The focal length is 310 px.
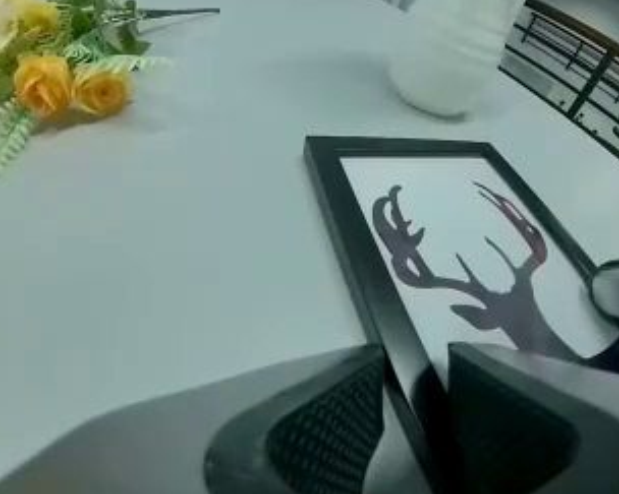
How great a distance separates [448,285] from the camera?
0.430 feet

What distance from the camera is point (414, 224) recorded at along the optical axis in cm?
14.5

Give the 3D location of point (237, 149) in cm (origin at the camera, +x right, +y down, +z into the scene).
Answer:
(-4.5, -5.7, 18.6)

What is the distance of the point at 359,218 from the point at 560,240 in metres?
0.12

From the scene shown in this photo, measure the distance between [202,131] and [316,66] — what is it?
153 mm

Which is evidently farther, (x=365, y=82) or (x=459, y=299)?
(x=365, y=82)

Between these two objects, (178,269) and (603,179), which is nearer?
(178,269)

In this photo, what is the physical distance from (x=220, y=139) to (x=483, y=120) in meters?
0.25

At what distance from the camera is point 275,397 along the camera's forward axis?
0.267 feet

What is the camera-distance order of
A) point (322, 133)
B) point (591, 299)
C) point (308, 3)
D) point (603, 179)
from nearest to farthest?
point (591, 299) → point (322, 133) → point (603, 179) → point (308, 3)

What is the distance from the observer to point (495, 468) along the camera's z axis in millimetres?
76

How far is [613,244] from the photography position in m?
0.17

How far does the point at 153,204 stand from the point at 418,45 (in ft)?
0.72

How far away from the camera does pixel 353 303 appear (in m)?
0.13

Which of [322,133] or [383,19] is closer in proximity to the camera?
[322,133]

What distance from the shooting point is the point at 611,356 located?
0.351ft

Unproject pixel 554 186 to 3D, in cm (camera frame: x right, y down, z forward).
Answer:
(21.3, -4.8, 20.8)

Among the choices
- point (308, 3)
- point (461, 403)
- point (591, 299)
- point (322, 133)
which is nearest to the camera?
point (461, 403)

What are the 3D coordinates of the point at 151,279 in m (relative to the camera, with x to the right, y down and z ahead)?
(-0.066, 0.015, 0.132)

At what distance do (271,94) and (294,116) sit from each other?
3.5 centimetres

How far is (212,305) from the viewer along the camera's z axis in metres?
0.13

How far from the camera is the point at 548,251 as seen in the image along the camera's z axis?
0.454ft
